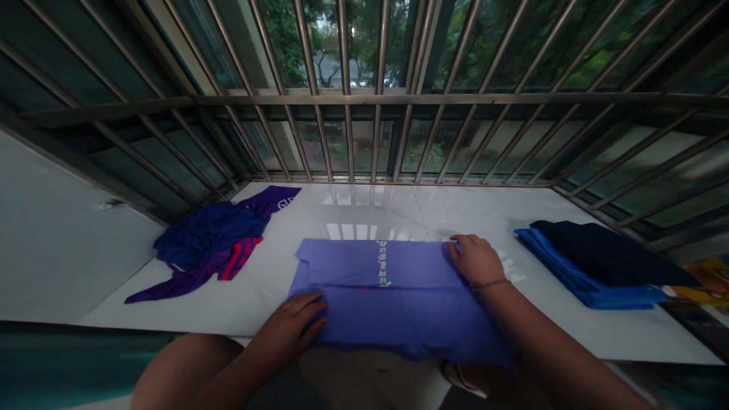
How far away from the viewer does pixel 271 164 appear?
103.0 cm

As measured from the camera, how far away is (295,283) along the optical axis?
0.449m

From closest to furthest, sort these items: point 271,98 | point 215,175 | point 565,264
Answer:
point 565,264
point 271,98
point 215,175

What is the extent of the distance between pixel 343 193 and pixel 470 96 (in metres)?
0.680

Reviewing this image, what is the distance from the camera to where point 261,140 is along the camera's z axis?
0.970 metres

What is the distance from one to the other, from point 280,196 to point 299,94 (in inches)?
19.26

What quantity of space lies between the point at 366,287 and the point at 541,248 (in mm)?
495

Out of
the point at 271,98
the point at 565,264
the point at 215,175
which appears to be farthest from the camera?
the point at 215,175

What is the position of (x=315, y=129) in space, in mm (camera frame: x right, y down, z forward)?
(-716, -1520, 2920)

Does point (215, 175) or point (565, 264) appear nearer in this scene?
point (565, 264)

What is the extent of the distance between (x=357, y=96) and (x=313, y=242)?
1.977 ft

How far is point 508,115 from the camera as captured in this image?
0.617 m

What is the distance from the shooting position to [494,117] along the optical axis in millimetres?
578

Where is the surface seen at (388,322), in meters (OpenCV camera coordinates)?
(0.064, 0.352, 0.382)

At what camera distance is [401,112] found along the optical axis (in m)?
0.605

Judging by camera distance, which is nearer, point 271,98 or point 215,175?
point 271,98

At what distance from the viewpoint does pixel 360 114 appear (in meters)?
0.596

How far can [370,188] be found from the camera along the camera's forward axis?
0.907 m

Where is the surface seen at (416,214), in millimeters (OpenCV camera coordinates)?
(317, 112, 974)

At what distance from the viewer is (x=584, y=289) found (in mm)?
402

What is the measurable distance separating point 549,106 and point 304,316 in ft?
3.215

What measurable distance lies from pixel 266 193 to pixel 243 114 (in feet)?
1.332
